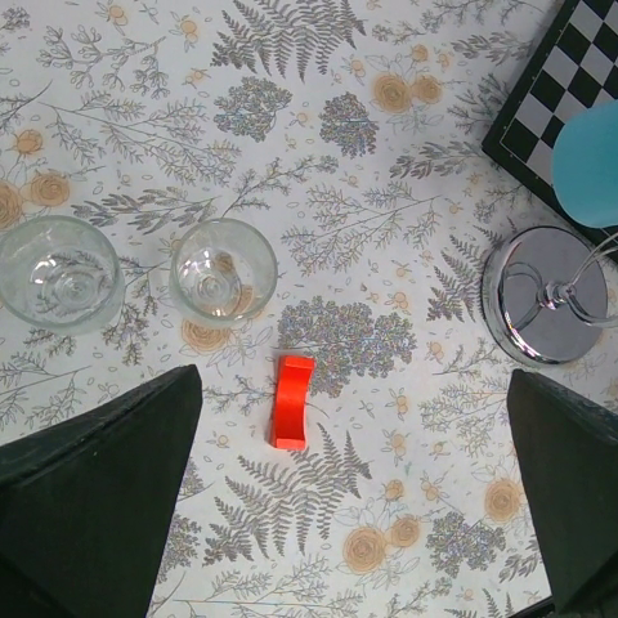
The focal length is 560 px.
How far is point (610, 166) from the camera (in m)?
0.348
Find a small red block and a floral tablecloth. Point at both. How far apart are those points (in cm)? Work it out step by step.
Small red block: at (292, 401), depth ~ 46.4 cm
Floral tablecloth: at (71, 79), depth ~ 44.0 cm
Gap in the image plane ~ 31.5 cm
Depth gap = 46.4 - 44.0 = 2.4 cm
Total distance = sqrt(gap in the image plane**2 + depth gap**2) = sqrt(31.5**2 + 2.4**2) = 31.6 cm
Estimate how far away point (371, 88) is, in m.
0.533
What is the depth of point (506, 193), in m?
0.575
